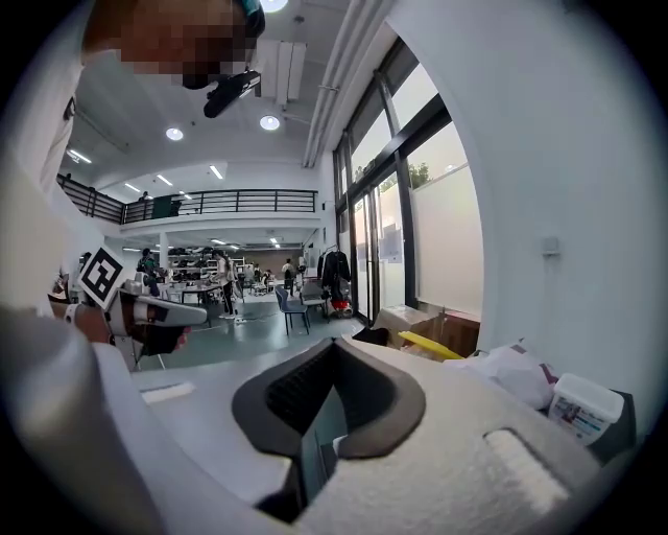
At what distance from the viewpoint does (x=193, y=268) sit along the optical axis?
3495 millimetres

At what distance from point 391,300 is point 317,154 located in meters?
4.324

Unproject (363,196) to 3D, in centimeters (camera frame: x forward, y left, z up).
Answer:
(246.5, -47.4, 105.1)

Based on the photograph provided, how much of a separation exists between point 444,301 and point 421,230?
72.2 cm

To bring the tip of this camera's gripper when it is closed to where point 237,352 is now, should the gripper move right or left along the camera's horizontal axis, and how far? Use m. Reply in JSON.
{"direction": "left", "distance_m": 1.243}

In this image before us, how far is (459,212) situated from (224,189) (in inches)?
205.90

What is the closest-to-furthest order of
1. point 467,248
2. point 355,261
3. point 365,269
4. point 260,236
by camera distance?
point 467,248
point 365,269
point 355,261
point 260,236

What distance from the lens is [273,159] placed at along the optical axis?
401.1cm

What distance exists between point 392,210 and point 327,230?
6.721 feet

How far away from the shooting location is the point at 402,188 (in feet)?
5.248

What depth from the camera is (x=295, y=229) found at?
484.7 cm

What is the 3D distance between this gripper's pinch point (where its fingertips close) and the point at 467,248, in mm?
1379

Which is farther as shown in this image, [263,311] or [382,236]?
[263,311]

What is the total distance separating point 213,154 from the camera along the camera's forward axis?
134.72 inches

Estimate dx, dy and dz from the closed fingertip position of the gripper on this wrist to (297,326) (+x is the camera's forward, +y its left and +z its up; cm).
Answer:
(243.6, 62.2, -106.5)

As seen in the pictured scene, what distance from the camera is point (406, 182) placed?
5.087 feet

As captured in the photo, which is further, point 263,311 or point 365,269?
point 263,311

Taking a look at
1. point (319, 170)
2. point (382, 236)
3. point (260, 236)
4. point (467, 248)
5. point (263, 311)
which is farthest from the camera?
point (260, 236)

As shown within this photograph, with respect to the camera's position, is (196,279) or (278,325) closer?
(278,325)

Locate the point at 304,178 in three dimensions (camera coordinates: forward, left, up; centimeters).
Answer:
(445.0, 93.3, 252.5)

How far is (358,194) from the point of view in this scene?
262.3 centimetres

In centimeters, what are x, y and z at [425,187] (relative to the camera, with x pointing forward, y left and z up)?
(136.6, -90.1, 73.2)

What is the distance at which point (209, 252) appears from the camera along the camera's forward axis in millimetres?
3615

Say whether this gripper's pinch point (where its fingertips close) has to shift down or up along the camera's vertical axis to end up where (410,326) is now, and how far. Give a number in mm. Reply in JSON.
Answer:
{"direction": "down", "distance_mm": 429}

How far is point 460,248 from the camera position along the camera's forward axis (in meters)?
1.067

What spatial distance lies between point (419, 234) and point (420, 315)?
80.0 centimetres

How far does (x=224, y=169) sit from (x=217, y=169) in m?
0.249
